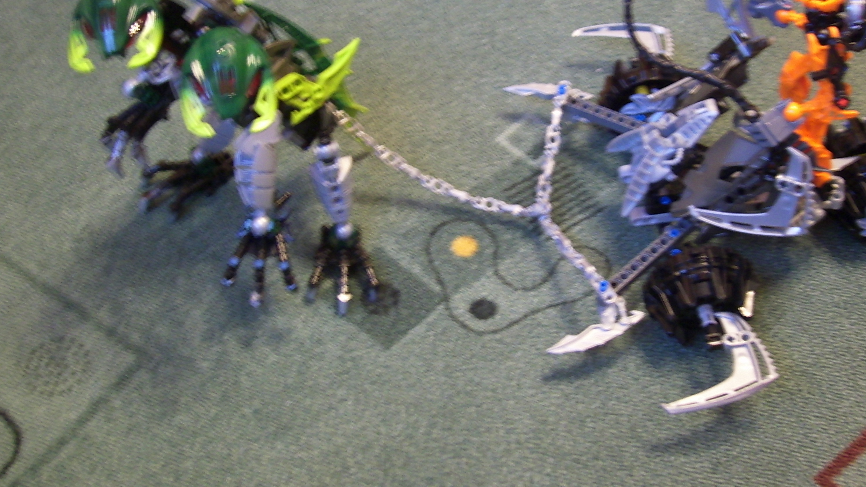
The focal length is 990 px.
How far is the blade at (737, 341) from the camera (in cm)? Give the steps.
Edges: (741, 316), (668, 412)
Actual span ≈ 6.1 cm
Span in the image = sqrt((741 - 668)^2 + (412 - 316)^2) = 121 px
Depth = focal length * actual span / span in the image = 990 * 6.1 / 121 = 49.9 cm
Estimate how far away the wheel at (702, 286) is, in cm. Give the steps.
Edges: (650, 315), (746, 259)
Actual span ≈ 5.9 cm
Span in the image = sqrt((746 - 650)^2 + (315 - 259)^2) = 111 px
Depth = focal length * actual span / span in the image = 990 * 5.9 / 111 = 52.6 cm
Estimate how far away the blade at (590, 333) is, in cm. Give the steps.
Edges: (546, 351), (645, 316)
Actual span ≈ 5.5 cm
Span in the image = sqrt((645 - 546)^2 + (351 - 316)^2) = 105 px
Depth = focal length * actual span / span in the image = 990 * 5.5 / 105 = 51.9 cm
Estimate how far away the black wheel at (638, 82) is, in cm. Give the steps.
Edges: (598, 103), (667, 68)
Actual span ≈ 4.9 cm
Span in the image = sqrt((667 - 598)^2 + (103 - 68)^2) = 77 px
Depth = focal length * actual span / span in the image = 990 * 4.9 / 77 = 63.0 cm
